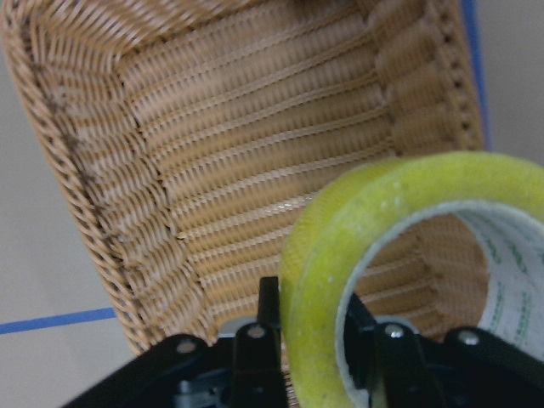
Q1. the spot at pixel (x=25, y=260) vs the spot at pixel (x=527, y=127), which is further away
Tell me briefly.
A1. It's the spot at pixel (x=25, y=260).

Q2. the spot at pixel (x=518, y=222) vs the spot at pixel (x=443, y=77), which is further away
Tell me briefly.
A2. It's the spot at pixel (x=443, y=77).

Q3. the spot at pixel (x=471, y=22) vs the spot at pixel (x=330, y=302), which is further away
Tell me briefly.
A3. It's the spot at pixel (x=471, y=22).

Q4. From the spot at pixel (x=330, y=302), how far is the spot at pixel (x=518, y=222)? Tell me briefly.
A4. Around 7 centimeters.

Q5. What is the Euclidean distance between the spot at pixel (x=443, y=77) and the spot at pixel (x=527, y=127)? Tell me briefly.
A5. I'd say 10 centimeters.

Q6. is the spot at pixel (x=490, y=86) further away than 50 centimeters from cam
A6. no

